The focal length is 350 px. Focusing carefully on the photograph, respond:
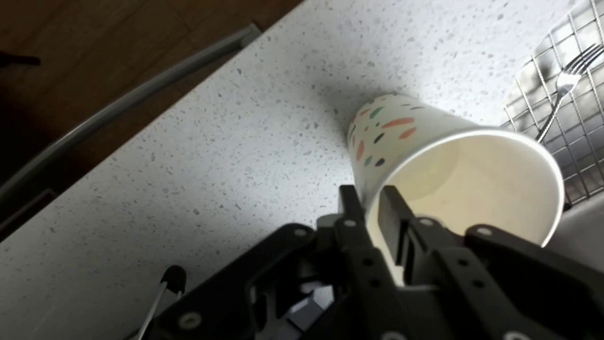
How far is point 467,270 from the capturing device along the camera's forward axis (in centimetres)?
9.4

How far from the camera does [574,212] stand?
543 millimetres

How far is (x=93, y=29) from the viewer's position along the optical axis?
1068mm

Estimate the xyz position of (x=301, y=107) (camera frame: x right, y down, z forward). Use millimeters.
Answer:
(-2, -44, 240)

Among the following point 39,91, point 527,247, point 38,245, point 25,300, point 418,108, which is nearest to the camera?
point 527,247

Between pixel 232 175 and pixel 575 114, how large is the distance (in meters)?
0.501

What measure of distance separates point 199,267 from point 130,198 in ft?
0.273

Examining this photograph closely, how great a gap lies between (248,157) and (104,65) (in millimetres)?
1100

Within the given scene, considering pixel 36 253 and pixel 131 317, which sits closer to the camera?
pixel 36 253

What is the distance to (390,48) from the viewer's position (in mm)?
224

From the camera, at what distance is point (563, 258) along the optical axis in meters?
0.108

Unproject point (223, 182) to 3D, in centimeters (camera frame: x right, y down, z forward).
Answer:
(-6.2, 0.9, 26.5)

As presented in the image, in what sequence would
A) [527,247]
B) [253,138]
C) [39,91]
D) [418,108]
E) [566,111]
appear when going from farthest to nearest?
[39,91], [566,111], [253,138], [418,108], [527,247]

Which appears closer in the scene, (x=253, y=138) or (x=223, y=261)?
(x=253, y=138)

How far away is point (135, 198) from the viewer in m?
0.269

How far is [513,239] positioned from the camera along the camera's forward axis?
11.8 cm

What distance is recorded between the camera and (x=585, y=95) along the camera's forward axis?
477 mm

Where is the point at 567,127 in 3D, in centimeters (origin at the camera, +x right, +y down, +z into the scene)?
(37.9, -6.2, 49.8)

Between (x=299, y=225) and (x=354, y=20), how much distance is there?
0.491 feet

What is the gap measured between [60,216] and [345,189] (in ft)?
0.800

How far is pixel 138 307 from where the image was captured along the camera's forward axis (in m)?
0.321

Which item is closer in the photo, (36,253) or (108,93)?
(36,253)

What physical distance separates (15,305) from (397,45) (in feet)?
1.292
